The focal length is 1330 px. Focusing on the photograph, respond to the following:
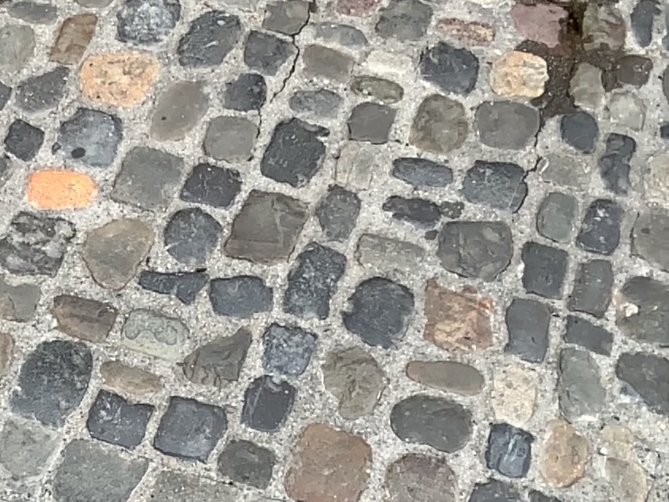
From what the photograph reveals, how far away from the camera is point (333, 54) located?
2.15 meters

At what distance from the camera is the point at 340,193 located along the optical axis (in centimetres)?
195

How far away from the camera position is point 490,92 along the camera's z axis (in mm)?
2129

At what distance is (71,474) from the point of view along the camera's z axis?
1.60 meters

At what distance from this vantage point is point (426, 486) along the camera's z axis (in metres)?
1.65

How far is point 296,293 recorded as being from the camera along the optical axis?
1818 millimetres

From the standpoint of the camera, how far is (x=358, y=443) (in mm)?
1678

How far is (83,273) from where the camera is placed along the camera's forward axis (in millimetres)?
1794

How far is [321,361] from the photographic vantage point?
5.74ft

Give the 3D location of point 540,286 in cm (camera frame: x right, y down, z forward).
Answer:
(28, 5, 188)
